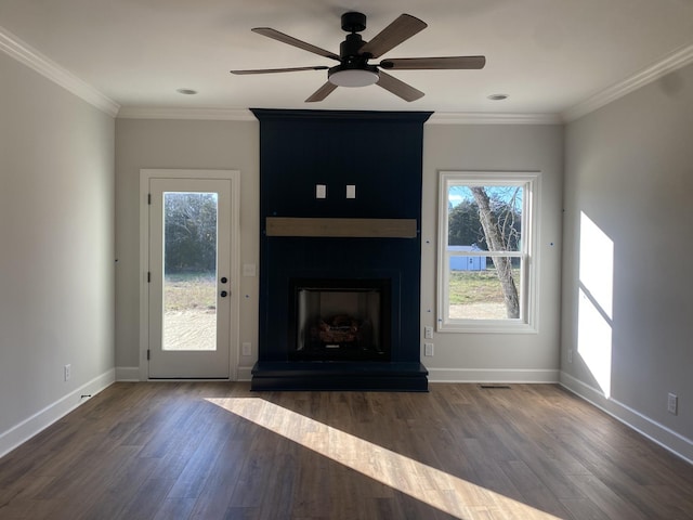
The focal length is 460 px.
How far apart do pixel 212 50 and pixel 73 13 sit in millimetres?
825

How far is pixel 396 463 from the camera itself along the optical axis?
288 centimetres

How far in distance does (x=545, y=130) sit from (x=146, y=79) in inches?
148

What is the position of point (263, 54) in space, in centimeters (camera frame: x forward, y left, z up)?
(320, 58, 143)

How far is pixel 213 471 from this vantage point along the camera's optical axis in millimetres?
2746

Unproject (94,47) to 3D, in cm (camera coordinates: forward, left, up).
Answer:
(309, 170, 143)

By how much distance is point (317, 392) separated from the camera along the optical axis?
428cm

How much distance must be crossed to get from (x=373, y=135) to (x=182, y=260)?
229 centimetres

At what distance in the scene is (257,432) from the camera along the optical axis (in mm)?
3330

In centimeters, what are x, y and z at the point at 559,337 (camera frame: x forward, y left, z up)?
(470, -218, -79)

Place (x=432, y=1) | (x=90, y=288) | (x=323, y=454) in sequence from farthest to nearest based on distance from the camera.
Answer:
(x=90, y=288), (x=323, y=454), (x=432, y=1)

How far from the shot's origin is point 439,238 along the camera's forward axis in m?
4.68

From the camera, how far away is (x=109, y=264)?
4.47 m

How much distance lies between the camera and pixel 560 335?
469 centimetres

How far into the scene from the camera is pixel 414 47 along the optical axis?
9.98 ft

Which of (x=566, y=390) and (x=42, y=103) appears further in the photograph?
(x=566, y=390)

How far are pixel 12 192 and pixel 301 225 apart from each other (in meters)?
2.30

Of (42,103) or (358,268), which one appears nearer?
(42,103)

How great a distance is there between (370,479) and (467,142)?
336 centimetres

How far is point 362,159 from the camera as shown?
183 inches

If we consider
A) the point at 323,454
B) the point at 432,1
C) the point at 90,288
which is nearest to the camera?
the point at 432,1

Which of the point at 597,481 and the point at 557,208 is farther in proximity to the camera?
the point at 557,208

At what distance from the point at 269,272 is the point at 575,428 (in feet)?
9.84
